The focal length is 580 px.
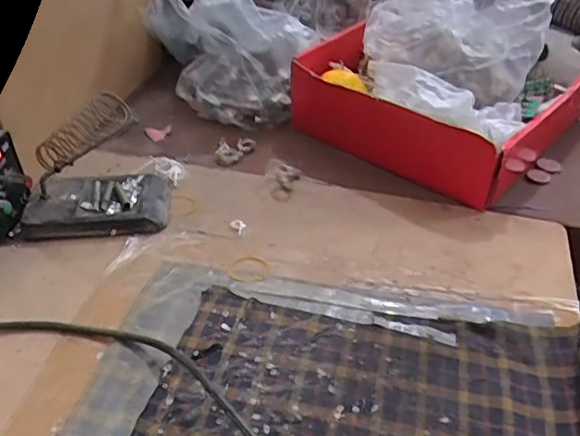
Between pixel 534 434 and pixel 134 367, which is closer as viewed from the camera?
pixel 534 434

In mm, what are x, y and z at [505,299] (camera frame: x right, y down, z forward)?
(149, 56, 398)

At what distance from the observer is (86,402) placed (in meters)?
0.325

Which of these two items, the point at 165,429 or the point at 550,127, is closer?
the point at 165,429

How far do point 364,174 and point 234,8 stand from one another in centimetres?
19.0

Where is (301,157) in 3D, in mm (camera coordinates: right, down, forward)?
(11, -57, 540)

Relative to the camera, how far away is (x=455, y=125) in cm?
44.1

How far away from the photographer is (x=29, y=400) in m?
0.333

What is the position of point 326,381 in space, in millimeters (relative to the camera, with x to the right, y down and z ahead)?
(22, 96, 341)

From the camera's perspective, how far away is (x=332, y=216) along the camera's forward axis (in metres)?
0.460

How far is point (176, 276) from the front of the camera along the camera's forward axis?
409mm

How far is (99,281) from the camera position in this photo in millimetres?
408

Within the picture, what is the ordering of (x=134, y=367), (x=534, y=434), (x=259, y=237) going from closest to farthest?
(x=534, y=434), (x=134, y=367), (x=259, y=237)

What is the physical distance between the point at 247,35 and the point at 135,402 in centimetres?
35.1

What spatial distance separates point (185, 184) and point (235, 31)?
6.20 inches

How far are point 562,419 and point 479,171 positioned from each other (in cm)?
19.8

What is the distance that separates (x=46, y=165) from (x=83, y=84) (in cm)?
12.3

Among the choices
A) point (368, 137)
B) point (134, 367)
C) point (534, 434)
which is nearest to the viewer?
point (534, 434)

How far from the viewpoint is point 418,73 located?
0.470 meters

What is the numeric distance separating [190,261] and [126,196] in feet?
0.283

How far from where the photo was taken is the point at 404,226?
0.457m

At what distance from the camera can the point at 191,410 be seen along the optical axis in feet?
1.062

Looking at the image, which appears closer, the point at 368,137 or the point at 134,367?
the point at 134,367
